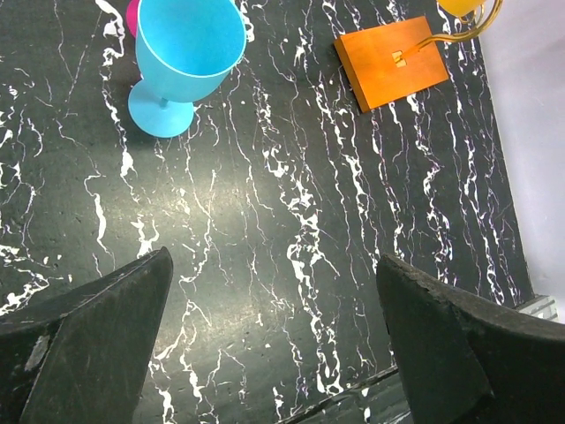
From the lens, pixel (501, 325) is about 0.072 m away.
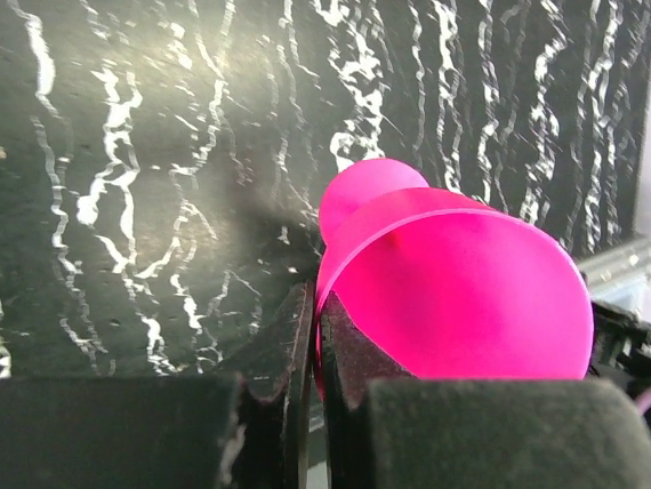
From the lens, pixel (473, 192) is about 0.511 m away.
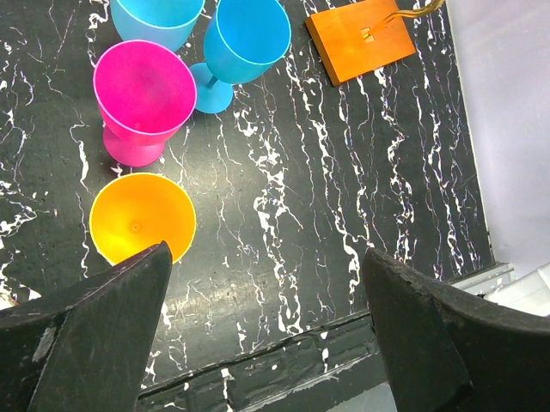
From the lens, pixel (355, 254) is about 0.571 m away.
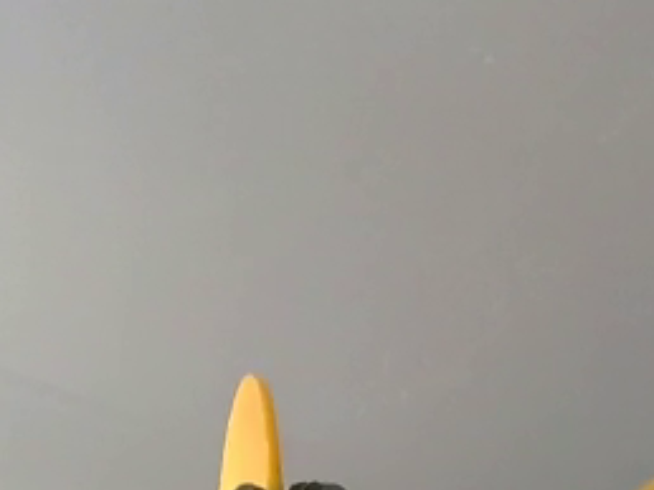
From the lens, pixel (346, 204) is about 0.394 m away.
